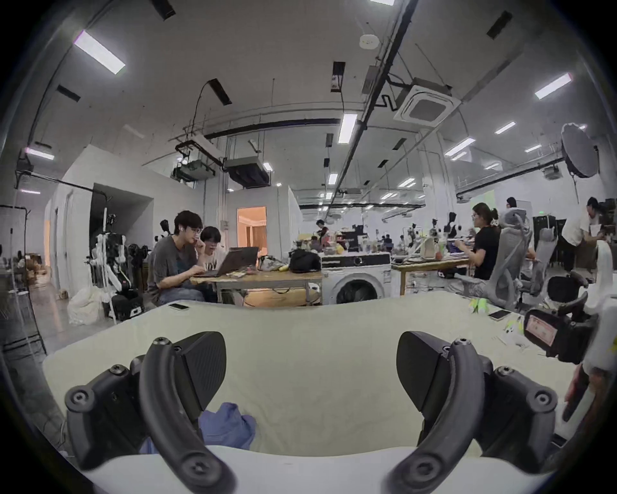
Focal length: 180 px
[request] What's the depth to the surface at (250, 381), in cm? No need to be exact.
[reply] 40 cm
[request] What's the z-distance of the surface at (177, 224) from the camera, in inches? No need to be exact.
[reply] 49 in
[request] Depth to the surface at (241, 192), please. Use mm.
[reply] 6220 mm
